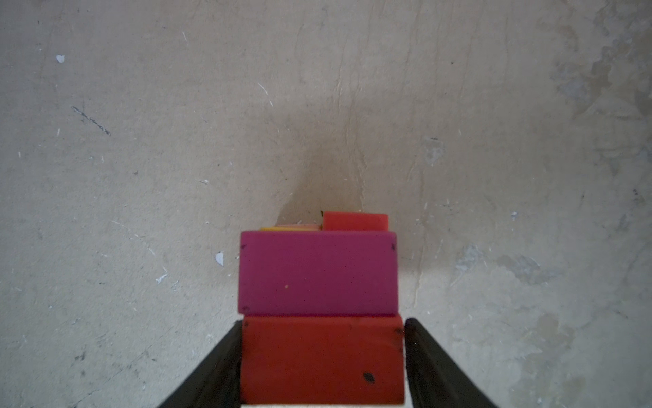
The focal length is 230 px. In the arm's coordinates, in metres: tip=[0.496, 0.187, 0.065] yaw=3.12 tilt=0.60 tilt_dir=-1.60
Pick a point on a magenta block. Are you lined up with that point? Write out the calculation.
Magenta block: pixel (318, 272)
Where the gripper would land if it went straight down: (323, 333)
Gap right in the picture ~ -0.002 m
Gap up in the picture ~ 0.025 m
Picture right, in the arm's axes = (cos(yaw), sin(yaw)) = (cos(3.12), sin(3.12)) = (-1.000, 0.022)
Picture up, in the arm's axes = (-sin(yaw), cos(yaw)) = (-0.022, -1.000)
Move = gap right * picture right + gap up * picture up = -0.002 * (-1.000, 0.022) + 0.025 * (-0.022, -1.000) = (0.001, -0.025) m
New position = tip + move = (0.496, 0.187) + (0.001, -0.025) = (0.497, 0.162) m
Length of the move = sqrt(0.001**2 + (-0.025)**2) = 0.025 m
Lined up (within 0.02 m)? 0.025 >= 0.02, so no
